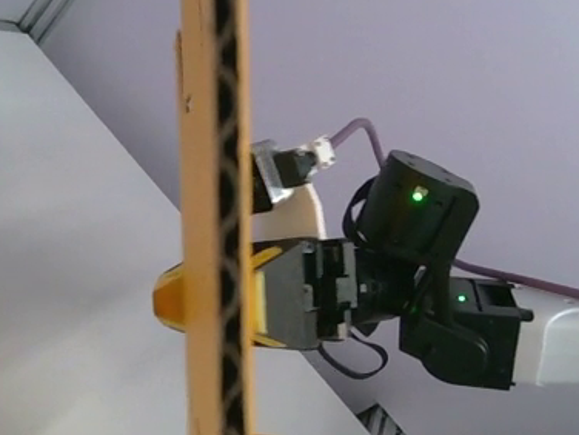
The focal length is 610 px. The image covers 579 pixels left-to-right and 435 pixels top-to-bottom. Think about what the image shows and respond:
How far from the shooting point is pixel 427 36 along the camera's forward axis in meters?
0.708

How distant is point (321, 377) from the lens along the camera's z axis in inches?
33.20

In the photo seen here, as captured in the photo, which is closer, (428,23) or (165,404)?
(165,404)

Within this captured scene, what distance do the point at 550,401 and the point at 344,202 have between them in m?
0.357

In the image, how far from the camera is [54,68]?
0.794 meters

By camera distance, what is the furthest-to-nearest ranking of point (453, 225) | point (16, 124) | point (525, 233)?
point (525, 233) → point (16, 124) → point (453, 225)

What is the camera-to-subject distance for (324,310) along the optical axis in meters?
0.361

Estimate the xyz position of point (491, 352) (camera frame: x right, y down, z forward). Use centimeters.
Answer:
(12.4, 8.4, 38.5)

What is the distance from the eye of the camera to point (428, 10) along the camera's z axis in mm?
701

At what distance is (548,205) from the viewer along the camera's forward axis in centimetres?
71.8

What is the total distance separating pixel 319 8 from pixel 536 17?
23.3 cm

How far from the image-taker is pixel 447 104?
719mm

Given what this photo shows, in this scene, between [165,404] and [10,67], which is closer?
[165,404]

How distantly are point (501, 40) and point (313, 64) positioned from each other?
207 millimetres

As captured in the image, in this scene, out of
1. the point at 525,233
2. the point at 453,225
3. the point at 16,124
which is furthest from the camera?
the point at 525,233

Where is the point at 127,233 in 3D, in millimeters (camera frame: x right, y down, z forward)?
(-184, 18, 667)

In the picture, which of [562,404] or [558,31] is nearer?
[558,31]

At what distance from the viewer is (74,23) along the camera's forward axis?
0.804 meters

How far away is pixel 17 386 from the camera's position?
0.411 meters

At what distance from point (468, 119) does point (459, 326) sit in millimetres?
392

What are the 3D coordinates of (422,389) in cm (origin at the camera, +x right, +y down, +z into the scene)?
(17.6, 22.9, 81.8)

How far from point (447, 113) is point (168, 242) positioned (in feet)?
1.178

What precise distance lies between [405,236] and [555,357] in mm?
125
